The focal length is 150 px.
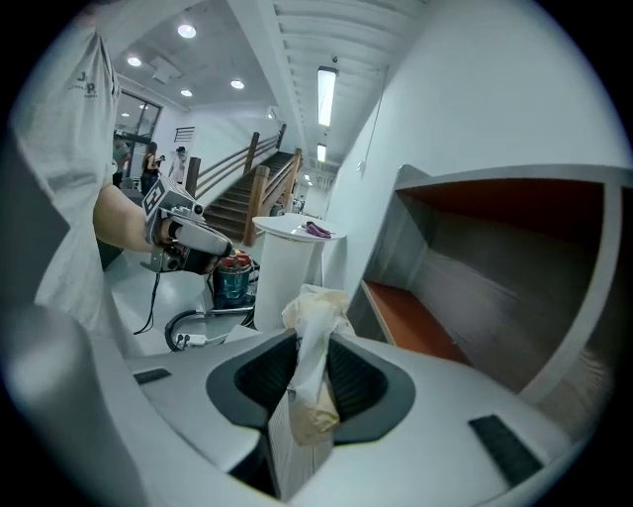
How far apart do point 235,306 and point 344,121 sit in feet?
10.198

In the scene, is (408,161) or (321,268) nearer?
(408,161)

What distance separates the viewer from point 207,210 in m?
2.509

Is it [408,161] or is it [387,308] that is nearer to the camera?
[387,308]

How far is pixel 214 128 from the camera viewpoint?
1.986m

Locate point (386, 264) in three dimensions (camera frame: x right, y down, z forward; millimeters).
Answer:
(154, 31, 310)

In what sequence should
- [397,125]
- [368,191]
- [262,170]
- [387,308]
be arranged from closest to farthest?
1. [387,308]
2. [397,125]
3. [368,191]
4. [262,170]

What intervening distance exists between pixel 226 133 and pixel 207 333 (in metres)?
3.629

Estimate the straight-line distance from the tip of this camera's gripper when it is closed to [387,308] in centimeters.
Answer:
18.4

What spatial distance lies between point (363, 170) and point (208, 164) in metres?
2.883

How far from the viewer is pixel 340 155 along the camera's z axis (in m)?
3.711

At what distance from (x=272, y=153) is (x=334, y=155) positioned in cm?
231.6

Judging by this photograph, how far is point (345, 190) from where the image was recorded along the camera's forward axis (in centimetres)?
180.2

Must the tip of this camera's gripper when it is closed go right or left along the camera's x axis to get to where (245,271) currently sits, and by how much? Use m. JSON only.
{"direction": "left", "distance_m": 0.505}

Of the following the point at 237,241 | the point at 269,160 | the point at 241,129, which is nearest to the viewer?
the point at 237,241

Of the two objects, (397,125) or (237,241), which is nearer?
(397,125)

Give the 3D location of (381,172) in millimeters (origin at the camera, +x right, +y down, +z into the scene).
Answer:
(350, -423, 715)

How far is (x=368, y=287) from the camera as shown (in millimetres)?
290

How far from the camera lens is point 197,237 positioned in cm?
18.0

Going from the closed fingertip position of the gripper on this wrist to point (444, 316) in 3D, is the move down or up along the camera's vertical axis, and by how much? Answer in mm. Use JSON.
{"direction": "down", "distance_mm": 64}

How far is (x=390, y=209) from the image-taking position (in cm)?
27.8

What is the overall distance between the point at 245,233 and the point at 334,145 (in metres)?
2.921

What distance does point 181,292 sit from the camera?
2.887 feet

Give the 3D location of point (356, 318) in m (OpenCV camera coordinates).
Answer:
(0.101, 0.170, 0.349)

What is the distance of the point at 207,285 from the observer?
78.9 centimetres

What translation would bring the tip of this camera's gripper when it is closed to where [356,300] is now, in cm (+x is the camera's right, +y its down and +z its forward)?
(10.2, 6.5, 23.1)

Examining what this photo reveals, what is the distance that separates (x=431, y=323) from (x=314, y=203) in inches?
198.63
